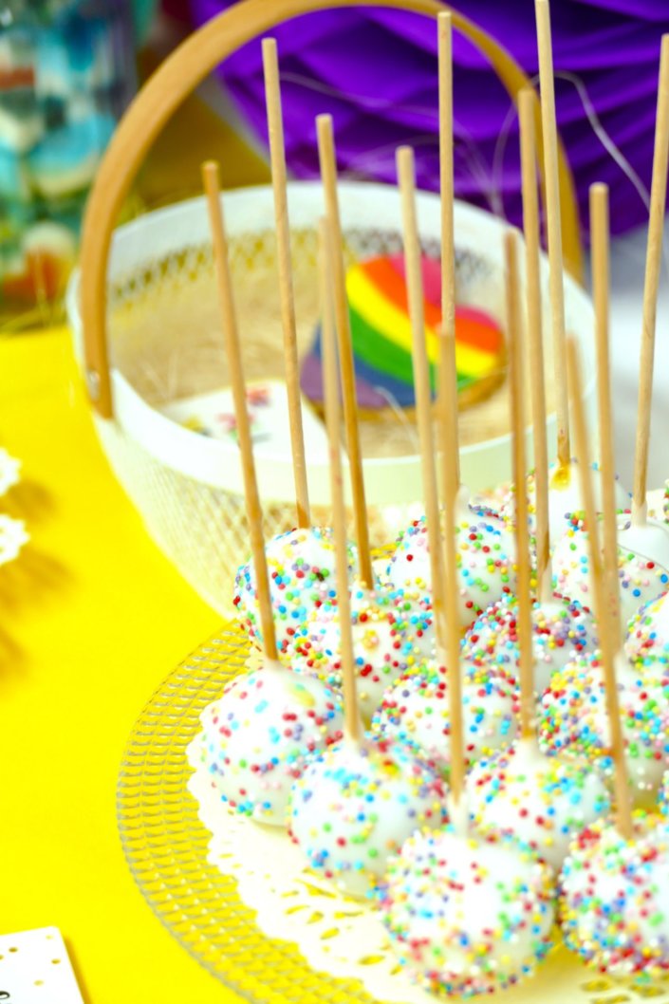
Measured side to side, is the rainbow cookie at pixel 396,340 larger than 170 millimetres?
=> No
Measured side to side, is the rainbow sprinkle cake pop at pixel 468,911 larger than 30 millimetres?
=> Yes
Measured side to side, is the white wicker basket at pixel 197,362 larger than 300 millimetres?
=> No
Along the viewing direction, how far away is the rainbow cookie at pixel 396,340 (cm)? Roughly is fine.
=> Estimated at 92 centimetres.
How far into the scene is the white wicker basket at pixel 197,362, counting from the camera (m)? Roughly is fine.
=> Somewhere near 0.96 metres.
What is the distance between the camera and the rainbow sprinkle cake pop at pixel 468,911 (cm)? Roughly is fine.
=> 52 centimetres from the camera.
